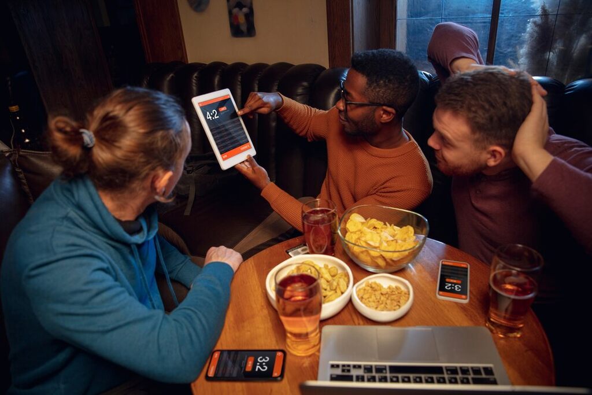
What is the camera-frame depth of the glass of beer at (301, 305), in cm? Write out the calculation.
Edge pixels: (299, 265), (299, 356)
Real size across the view ≈ 19.9 cm
Size in pixels = 356 - 265 = 91 px
Focal length ≈ 370 px
Distance from the camera = focal length * real size / size in pixels = 370 * 19.9 / 91 = 80.9 cm
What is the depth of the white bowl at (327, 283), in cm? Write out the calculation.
Edge pixels: (265, 284), (353, 284)
Real size across the view ≈ 23.4 cm
Size in pixels = 353 - 265 = 88 px
Distance from the camera = focal length * real size / size in pixels = 370 * 23.4 / 88 = 98.4 cm
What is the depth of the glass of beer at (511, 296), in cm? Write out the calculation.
Edge pixels: (521, 245), (500, 336)
Real size across the view ≈ 21.2 cm
Size in pixels = sqrt((521 - 500)^2 + (336 - 245)^2) = 93 px
Distance from the camera = focal length * real size / size in pixels = 370 * 21.2 / 93 = 84.3 cm
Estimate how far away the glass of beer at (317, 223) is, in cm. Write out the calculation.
Edge pixels: (320, 198), (316, 253)
Real size across the view ≈ 16.8 cm
Size in pixels = sqrt((320 - 316)^2 + (253 - 198)^2) = 55 px
Distance from the camera = focal length * real size / size in pixels = 370 * 16.8 / 55 = 113.0 cm
